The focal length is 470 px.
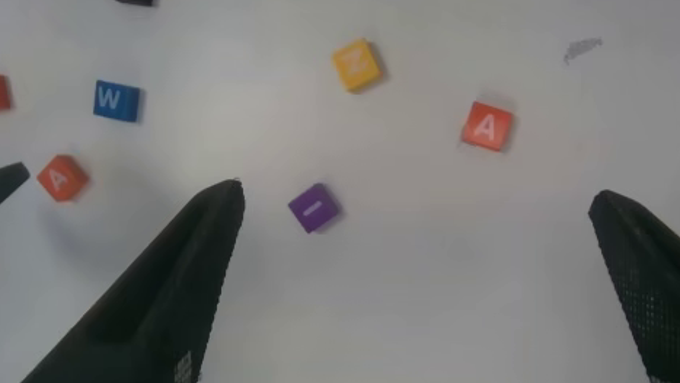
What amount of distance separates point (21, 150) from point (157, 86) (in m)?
0.149

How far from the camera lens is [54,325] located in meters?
0.460

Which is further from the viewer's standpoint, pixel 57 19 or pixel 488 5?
pixel 57 19

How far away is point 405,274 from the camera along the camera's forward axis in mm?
382

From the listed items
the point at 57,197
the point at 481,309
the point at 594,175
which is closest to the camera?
the point at 594,175

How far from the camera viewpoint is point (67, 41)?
434 mm

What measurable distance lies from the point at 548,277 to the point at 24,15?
49.6 cm

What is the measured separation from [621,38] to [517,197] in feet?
0.446

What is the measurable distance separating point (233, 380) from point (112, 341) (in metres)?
0.373

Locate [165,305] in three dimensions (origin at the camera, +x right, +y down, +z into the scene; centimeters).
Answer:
(-3.3, 2.2, 9.1)

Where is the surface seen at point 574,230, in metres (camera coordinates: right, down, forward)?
(0.182, 0.030, 0.350)

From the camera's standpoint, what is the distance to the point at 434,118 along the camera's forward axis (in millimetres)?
368

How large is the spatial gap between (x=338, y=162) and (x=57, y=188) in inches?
9.78

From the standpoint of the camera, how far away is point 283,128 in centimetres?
39.6

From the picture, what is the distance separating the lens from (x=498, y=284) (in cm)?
36.6

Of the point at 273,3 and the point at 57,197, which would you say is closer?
the point at 273,3

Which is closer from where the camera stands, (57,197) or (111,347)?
(111,347)

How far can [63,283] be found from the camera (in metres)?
0.454

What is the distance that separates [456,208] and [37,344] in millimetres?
415

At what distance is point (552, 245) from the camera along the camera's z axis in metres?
0.355

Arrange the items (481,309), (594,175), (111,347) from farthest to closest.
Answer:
(481,309), (594,175), (111,347)

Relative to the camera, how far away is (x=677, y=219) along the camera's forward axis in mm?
333

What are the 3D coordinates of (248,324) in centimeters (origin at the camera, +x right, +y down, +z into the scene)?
(-8.0, 11.7, 41.6)
